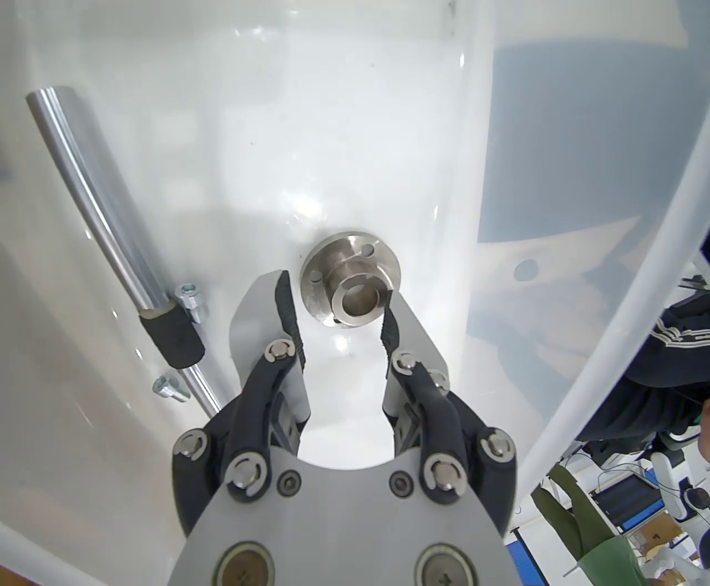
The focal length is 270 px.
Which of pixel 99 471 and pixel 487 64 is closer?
pixel 487 64

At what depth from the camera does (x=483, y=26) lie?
10.4 cm

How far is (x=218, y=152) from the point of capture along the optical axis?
4.34 inches

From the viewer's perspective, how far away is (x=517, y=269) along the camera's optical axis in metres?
0.172

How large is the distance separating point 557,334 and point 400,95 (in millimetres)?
221

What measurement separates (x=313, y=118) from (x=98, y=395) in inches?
7.90

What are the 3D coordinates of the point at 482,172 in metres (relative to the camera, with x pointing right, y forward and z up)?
(0.072, 0.136, 0.066)

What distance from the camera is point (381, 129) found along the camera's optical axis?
0.118 m

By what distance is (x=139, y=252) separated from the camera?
11.6 cm

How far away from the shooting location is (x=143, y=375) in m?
0.157

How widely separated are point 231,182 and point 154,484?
24.1 cm

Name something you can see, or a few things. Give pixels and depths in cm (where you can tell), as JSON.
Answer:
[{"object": "clear plastic tray", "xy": [609, 345]}, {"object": "round metal flange", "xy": [351, 293], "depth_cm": 13.6}, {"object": "long silver rod", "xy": [94, 188], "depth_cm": 10.1}]

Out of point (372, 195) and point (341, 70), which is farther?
point (372, 195)

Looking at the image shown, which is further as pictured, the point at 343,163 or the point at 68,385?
the point at 68,385

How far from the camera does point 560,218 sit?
0.520 ft

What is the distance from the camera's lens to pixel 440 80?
112 mm

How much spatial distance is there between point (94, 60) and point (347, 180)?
0.107 metres

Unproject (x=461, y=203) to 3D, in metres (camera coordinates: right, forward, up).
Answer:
(0.063, 0.143, 0.052)
